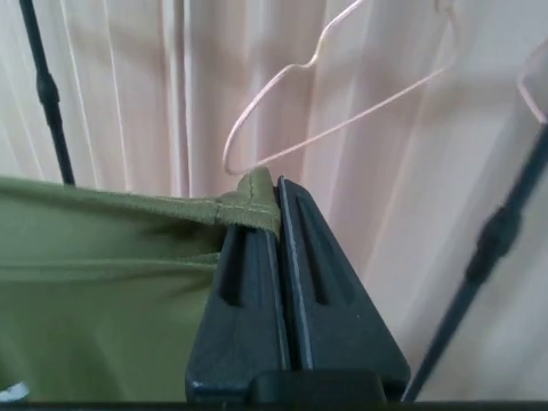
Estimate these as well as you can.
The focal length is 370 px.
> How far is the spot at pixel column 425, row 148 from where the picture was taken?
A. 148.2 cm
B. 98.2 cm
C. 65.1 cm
C
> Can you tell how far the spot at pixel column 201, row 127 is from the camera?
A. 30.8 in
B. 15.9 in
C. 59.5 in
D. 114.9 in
A
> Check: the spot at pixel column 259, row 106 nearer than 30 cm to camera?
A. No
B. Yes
A
